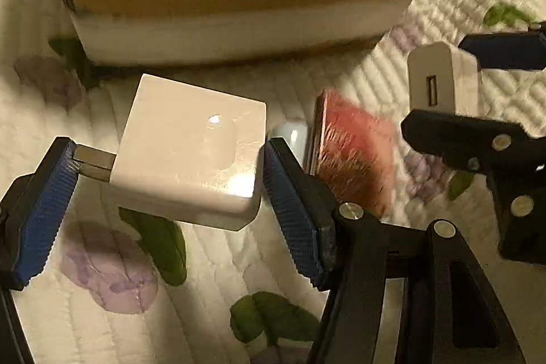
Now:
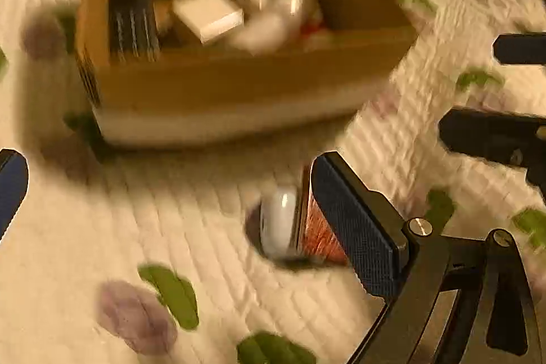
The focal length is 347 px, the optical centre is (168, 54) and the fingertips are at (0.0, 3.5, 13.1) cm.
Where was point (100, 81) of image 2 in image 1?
out of view
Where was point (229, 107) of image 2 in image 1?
[227, 12]
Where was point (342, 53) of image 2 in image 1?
out of view
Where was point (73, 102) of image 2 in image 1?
[61, 23]
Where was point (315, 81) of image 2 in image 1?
out of view
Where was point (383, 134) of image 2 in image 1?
[405, 70]
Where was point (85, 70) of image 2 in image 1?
out of view
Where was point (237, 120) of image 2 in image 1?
[238, 35]
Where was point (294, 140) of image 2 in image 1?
[307, 69]
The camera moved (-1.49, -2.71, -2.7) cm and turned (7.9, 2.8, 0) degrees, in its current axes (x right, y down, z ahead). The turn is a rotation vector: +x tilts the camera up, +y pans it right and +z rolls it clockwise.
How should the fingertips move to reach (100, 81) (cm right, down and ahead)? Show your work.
Same point in image 1: out of view, so can't triangulate
Depth by eye ≈ 16.6 cm
Right of the camera = (x - centre x) · depth / focal length = (100 - 168) · 16.6 / 347 = -3.3 cm
Down from the camera = (y - centre y) · depth / focal length = (81 - 54) · 16.6 / 347 = 1.3 cm
From the fingertips = (right, down, depth) - fingertips = (-3.3, 1.3, 16.6) - (0.0, 3.5, 13.1) = (-3.3, -2.2, 3.5) cm
Between the fingers? no
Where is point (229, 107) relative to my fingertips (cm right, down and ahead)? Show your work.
Same point in image 1: (227, 12)
Lens distortion: small
Corrected for the turn = (227, 12) rotated by (-7.9, -2.8, 0) degrees = (209, 60)
Parallax in y = 60 - 107 = -47 px
Pixels from centre = 60 - 54 = 6 px
Depth = (focal length · move down - pixels from centre · move ahead) / parallax = (347 · (-2.71) - 6 · (-2.7)) / (-47) = (-940.37 - (-16.2)) / (-47) = -924.17 / (-47) = 19.7 cm
Right of the camera = (x - centre x) · depth / focal length = (229 - 168) · 19.7 / 347 = 3.5 cm
Down from the camera = (y - centre y) · depth / focal length = (107 - 54) · 19.7 / 347 = 3.0 cm
From the fingertips = (right, down, depth) - fingertips = (3.5, 3.0, 19.7) - (0.0, 3.5, 13.1) = (3.5, -0.5, 6.6) cm
Between the fingers? no
